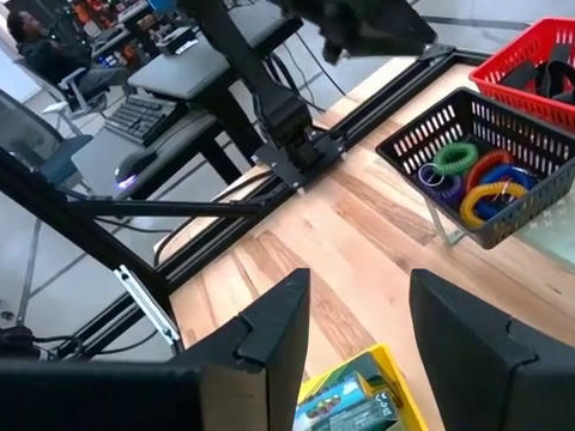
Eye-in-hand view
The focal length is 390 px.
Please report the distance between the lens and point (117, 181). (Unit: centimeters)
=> 102.2
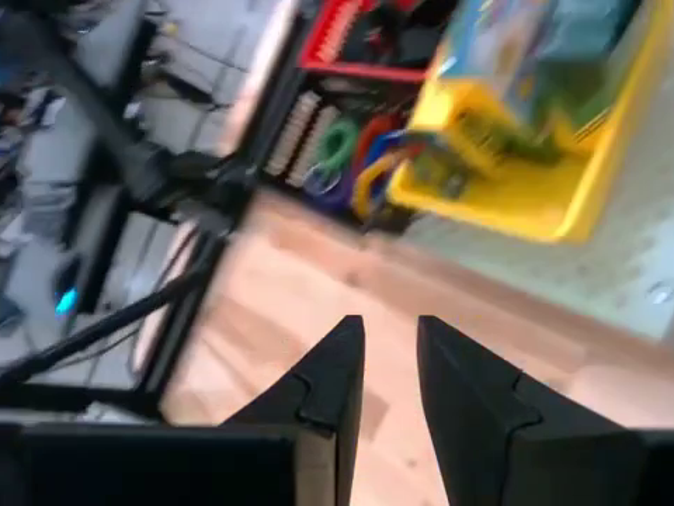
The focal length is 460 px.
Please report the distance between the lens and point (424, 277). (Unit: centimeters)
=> 47.9
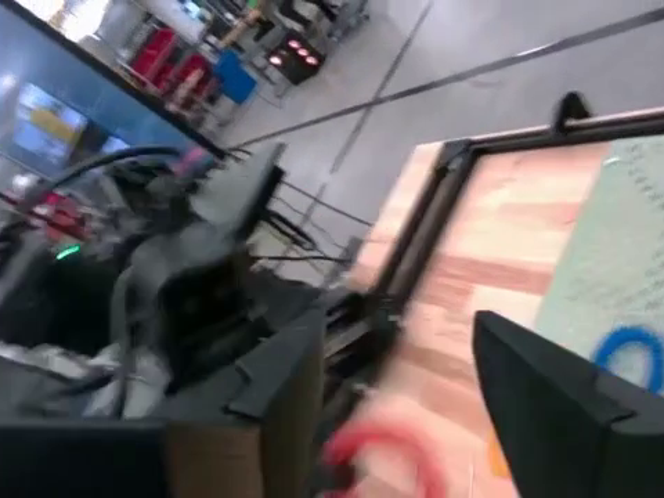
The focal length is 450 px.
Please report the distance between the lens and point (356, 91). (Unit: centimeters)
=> 381.4
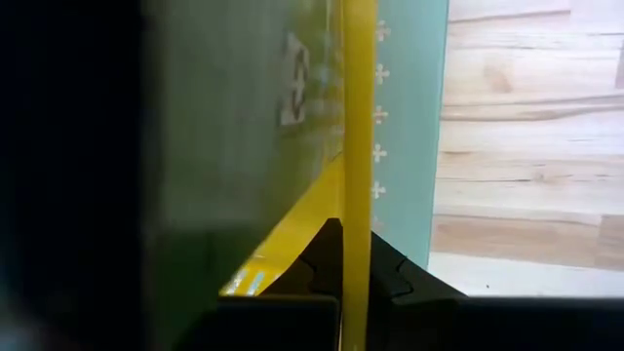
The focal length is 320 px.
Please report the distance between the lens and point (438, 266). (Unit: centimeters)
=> 27.6
